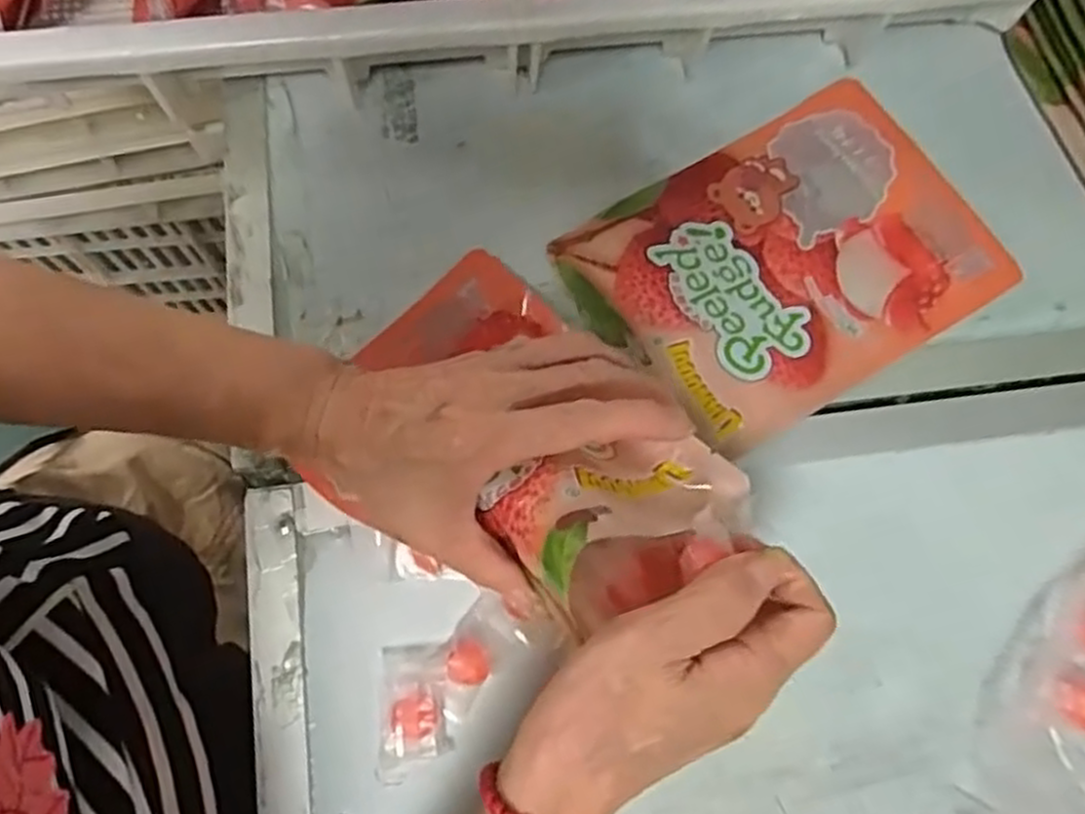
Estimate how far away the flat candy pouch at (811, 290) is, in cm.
42.2
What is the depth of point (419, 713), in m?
0.351
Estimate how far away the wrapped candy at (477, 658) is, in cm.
36.5
